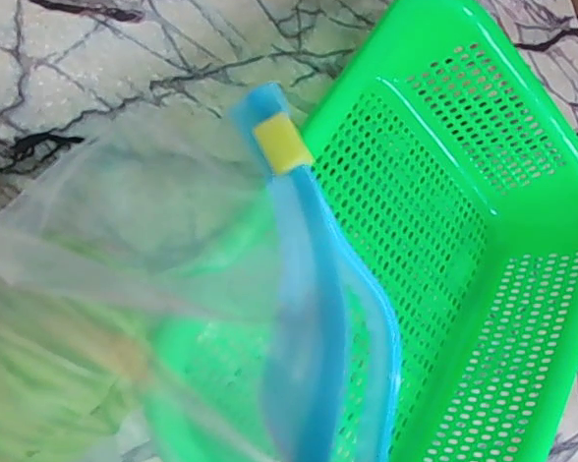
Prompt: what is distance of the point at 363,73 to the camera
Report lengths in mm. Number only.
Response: 359

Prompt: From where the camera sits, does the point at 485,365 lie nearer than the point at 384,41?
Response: Nope.

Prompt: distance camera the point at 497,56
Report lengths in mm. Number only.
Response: 450

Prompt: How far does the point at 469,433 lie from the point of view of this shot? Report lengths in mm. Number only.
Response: 442

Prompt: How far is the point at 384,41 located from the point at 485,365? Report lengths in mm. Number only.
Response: 255

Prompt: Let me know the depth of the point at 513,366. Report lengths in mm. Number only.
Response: 462

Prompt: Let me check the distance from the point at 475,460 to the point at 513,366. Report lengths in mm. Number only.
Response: 80

